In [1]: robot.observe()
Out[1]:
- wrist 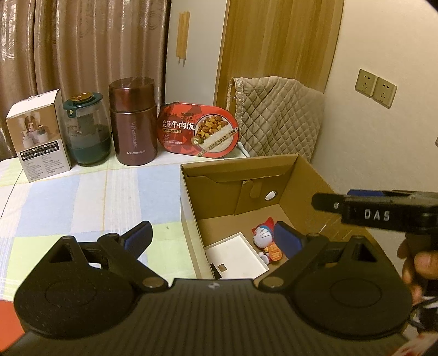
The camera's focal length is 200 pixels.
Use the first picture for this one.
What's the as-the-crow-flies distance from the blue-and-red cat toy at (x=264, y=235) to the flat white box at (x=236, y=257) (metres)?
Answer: roughly 0.057m
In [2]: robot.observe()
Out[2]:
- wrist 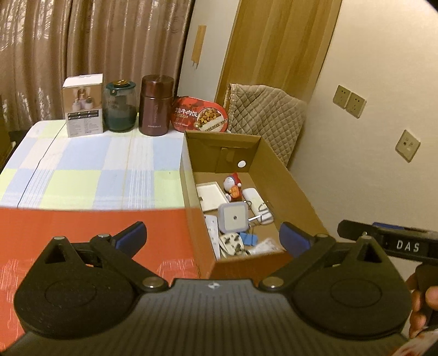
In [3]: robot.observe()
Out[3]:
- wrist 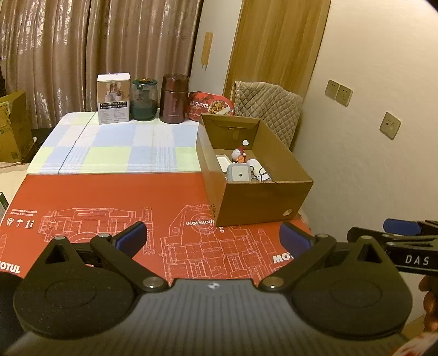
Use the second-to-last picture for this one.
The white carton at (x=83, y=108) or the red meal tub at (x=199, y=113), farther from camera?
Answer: The red meal tub lies farther out.
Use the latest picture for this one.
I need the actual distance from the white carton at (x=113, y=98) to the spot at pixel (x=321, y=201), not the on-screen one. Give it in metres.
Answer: That's roughly 1.113m.
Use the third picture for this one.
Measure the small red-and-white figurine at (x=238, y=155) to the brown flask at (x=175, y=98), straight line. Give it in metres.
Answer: ~0.355m
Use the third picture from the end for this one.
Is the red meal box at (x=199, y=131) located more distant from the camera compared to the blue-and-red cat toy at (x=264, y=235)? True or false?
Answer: true
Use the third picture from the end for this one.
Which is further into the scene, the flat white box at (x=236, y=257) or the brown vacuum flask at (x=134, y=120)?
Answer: I think the brown vacuum flask.
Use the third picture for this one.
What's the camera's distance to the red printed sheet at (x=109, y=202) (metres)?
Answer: Maybe 0.441m.
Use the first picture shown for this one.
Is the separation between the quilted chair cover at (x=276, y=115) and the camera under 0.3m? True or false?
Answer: false
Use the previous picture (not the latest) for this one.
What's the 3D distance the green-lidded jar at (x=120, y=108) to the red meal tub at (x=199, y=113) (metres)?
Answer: Best guess: 0.273m.
